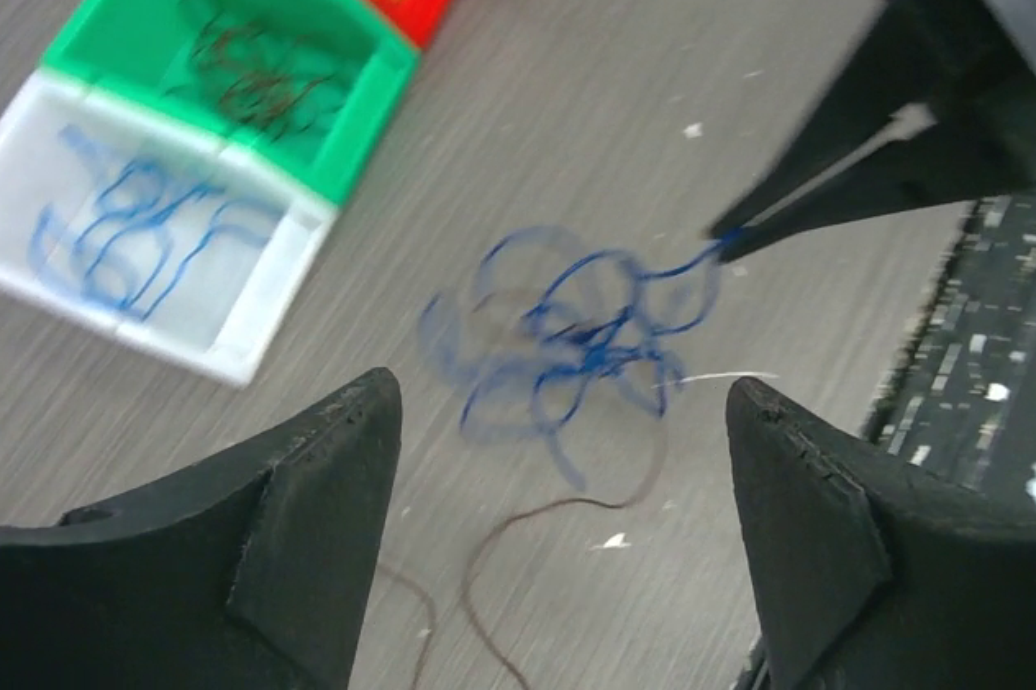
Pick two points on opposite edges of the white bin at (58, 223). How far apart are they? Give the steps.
Physical span ≈ 12.3 cm
Edge pixels: (83, 324), (170, 121)
Apparent span = √((170 − 83)² + (324 − 121)²) = 221 px
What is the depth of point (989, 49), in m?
0.14
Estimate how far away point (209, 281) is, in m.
0.46
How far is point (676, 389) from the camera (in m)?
0.45
